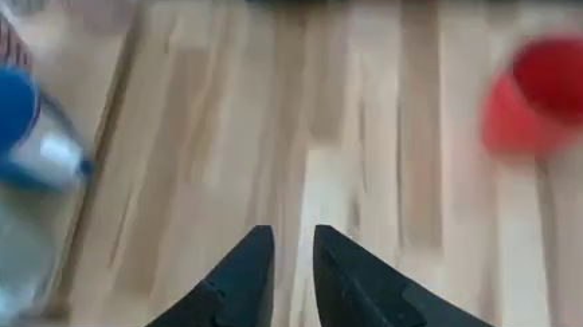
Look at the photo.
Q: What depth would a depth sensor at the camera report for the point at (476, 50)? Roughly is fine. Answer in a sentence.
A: It's about 0.49 m away.
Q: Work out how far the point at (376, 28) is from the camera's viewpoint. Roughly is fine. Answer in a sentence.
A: The point at (376, 28) sits about 0.51 m away.
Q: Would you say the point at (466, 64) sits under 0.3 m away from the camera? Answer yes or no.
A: no
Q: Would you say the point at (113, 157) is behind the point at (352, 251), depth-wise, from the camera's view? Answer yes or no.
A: yes
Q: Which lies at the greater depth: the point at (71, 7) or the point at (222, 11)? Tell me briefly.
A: The point at (222, 11), I'd say.
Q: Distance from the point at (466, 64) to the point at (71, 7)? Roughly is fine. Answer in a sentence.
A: It comes to 0.41 m.
